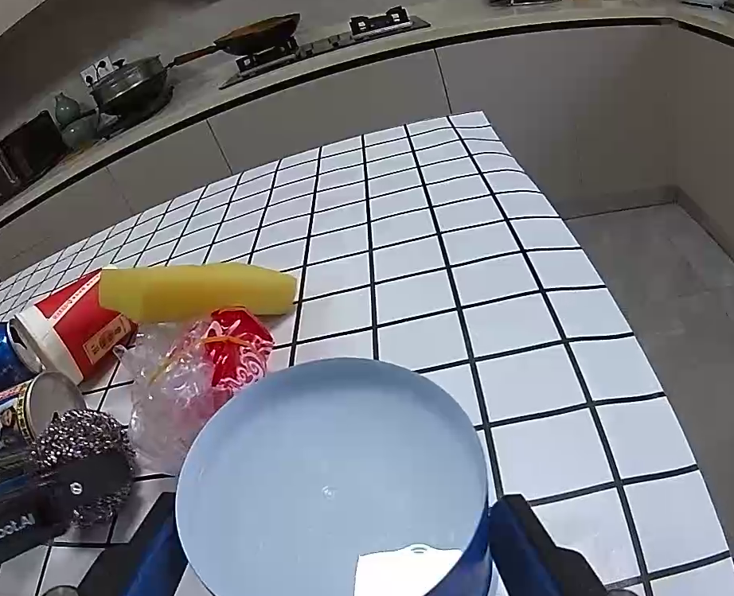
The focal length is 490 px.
Pixel (150, 325) sits 22.9 cm from the camera.
Out of pixel (392, 203) and pixel (412, 444), closest to the camera is pixel (412, 444).
Seen from the camera, pixel (643, 347) lies at a depth of 124.9 cm.
Depth-wise, pixel (388, 100) exceeds pixel (235, 239) by 110.3 cm.
Pixel (411, 13) lies at roughly 170.0 cm from the camera.
The distance of pixel (643, 347) from pixel (392, 203) is about 119.1 cm.
The segment joining pixel (412, 444) and pixel (150, 325) has a length of 17.5 cm.
